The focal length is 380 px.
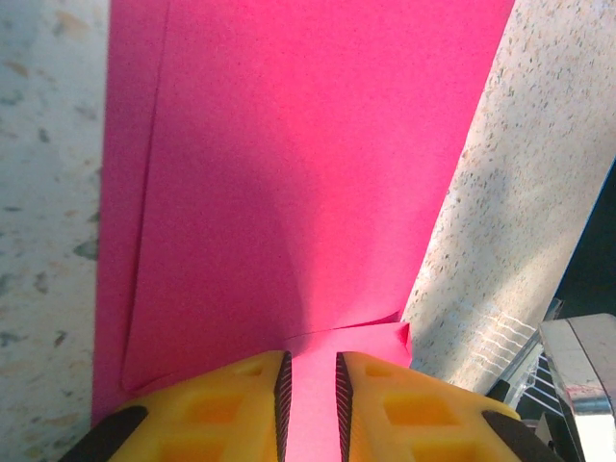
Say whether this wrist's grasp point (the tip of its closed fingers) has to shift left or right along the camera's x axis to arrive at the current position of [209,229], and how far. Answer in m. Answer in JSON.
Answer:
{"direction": "left", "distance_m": 0.018}

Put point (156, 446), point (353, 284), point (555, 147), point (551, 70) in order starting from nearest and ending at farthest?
point (156, 446), point (353, 284), point (551, 70), point (555, 147)

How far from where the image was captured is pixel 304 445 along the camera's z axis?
0.379 ft

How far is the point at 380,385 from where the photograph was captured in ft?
0.229

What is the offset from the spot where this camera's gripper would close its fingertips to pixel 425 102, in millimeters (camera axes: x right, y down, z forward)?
(29, -67, 2)

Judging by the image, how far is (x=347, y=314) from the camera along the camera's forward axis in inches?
4.18

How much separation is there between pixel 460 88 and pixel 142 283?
9.6 centimetres

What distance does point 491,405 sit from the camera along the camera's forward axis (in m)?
0.063

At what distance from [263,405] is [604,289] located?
58.0 cm

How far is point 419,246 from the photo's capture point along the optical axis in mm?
123

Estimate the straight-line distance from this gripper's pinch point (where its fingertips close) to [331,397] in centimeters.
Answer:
3.1

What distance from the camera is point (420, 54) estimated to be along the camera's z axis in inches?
3.40

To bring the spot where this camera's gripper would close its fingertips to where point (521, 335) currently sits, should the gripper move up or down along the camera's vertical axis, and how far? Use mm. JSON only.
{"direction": "down", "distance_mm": 71}

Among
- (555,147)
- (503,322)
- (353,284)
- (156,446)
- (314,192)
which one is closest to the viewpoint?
(156,446)

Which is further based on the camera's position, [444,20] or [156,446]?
[444,20]

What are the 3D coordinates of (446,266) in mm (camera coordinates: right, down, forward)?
(56, 14, 151)

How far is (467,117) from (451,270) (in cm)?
6.9

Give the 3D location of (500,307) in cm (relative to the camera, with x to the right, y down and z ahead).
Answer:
(13.1, 5.3, 25.5)

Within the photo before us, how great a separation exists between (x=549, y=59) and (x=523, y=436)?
0.151 m

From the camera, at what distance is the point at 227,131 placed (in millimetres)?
60

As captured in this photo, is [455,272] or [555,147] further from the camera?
[555,147]

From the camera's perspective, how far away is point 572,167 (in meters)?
0.256

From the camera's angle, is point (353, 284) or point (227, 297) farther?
point (353, 284)

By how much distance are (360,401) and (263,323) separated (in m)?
0.028

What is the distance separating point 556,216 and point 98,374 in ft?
1.028

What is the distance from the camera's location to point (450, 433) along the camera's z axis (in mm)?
56

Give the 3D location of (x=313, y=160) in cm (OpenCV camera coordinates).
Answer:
(0.1, -1.4, 7.5)
